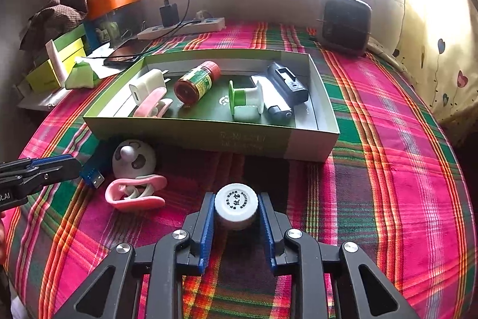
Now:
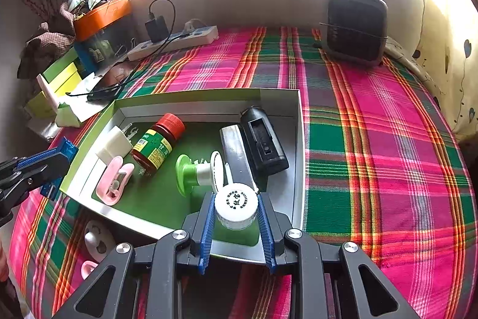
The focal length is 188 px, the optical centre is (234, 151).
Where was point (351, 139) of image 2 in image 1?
[347, 93]
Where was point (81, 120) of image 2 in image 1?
[98, 79]
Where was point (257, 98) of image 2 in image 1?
[277, 59]
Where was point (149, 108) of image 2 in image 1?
[180, 63]
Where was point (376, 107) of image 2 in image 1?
[363, 79]
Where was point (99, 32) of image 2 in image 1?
[110, 12]
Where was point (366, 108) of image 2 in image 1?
[355, 78]
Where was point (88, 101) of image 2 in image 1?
[104, 65]
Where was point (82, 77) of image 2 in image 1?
[87, 53]
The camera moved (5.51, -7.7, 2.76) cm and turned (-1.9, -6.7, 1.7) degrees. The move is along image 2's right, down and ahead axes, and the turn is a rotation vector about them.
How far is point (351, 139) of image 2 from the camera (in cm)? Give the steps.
Same point in image 1: (347, 93)
Lens distortion: too large to triangulate
Estimated depth ≈ 16.1 cm
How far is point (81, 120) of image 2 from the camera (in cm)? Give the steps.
Same point in image 1: (98, 79)
Lens distortion: too large to triangulate
Estimated depth ≈ 23.8 cm
